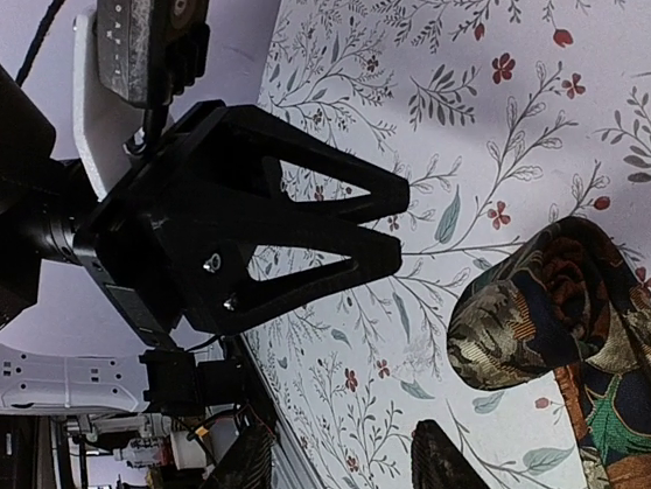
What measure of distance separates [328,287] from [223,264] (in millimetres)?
39

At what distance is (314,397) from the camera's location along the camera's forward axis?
0.364m

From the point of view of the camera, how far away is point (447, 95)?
220mm

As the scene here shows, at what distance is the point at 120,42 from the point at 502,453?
24.3cm

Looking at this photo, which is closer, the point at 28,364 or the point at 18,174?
the point at 18,174

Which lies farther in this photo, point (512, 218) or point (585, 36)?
point (512, 218)

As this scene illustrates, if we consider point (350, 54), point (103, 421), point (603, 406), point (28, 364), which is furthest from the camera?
point (103, 421)

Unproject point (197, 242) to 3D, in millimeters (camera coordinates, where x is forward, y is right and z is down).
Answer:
(123, -41, -1)

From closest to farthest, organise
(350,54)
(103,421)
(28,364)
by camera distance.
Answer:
1. (350,54)
2. (28,364)
3. (103,421)

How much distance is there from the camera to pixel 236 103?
566 millimetres

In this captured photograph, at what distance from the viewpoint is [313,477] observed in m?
0.367

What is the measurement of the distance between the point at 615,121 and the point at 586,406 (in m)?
0.120

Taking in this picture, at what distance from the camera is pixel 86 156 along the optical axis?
4.74 inches

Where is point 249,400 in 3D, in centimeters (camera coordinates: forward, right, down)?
(49.6, -10.2, 20.7)

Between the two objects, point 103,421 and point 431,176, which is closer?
point 431,176

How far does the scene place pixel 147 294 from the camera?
0.133 metres

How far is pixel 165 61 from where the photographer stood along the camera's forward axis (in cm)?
10.7

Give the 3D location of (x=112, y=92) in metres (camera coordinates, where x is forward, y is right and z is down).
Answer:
(0.115, -0.073, -0.051)

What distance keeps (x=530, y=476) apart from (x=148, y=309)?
7.65 inches

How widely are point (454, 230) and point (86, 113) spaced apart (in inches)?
7.45

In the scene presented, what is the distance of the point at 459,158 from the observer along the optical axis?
0.214 m

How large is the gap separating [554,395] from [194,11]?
21.5cm

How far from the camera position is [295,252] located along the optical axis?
1.315ft
